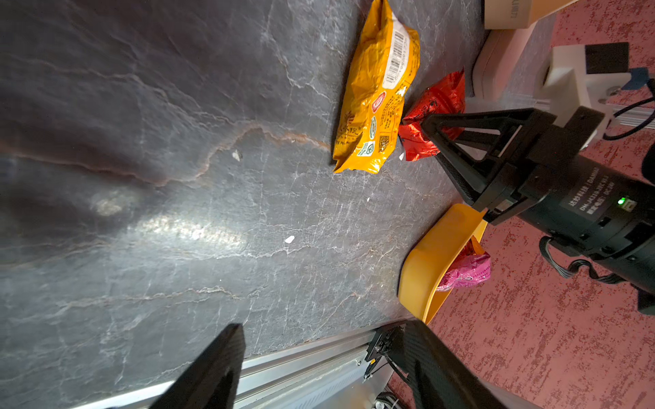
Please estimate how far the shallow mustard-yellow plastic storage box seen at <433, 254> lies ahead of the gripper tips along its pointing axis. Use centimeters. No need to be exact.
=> ~25 centimeters
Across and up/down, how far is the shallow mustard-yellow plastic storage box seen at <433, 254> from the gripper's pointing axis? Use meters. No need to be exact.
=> 0.18 meters to the right; 0.16 meters down
